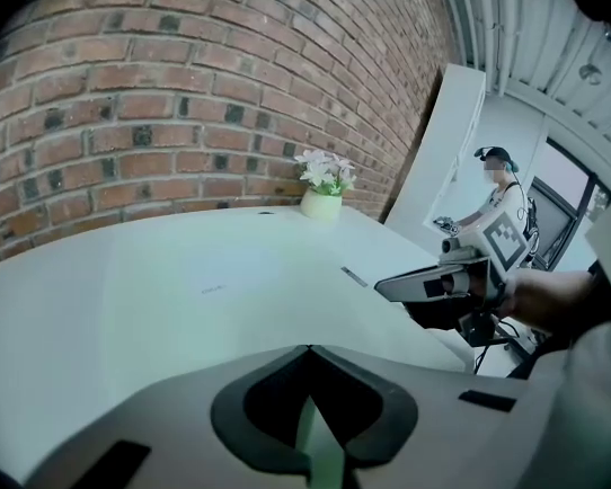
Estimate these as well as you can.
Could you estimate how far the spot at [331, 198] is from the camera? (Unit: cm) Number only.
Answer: 48.2
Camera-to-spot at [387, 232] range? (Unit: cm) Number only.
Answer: 61.1
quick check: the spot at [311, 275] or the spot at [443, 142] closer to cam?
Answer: spot at [311, 275]
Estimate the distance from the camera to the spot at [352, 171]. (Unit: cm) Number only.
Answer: 72.8
